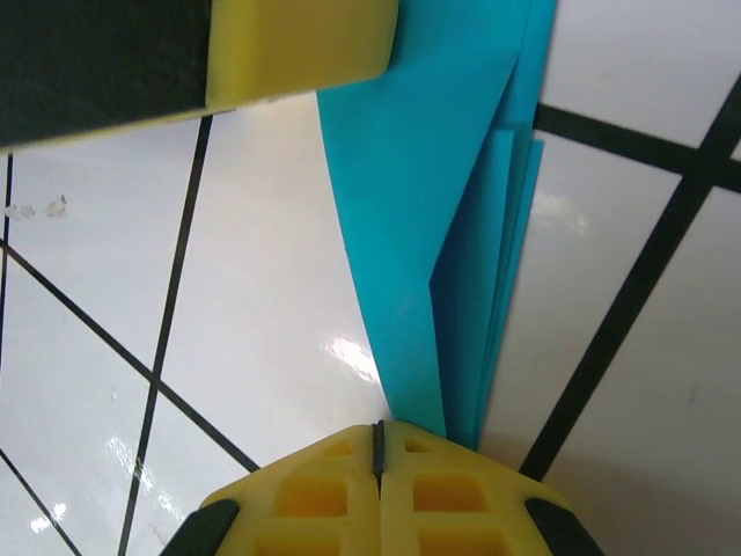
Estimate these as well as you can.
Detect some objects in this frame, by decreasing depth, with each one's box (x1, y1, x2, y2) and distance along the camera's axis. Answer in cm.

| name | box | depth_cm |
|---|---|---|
| blue folded paper | [318, 0, 556, 447] | 7.9 |
| yellow black sponge | [0, 0, 397, 151] | 4.8 |

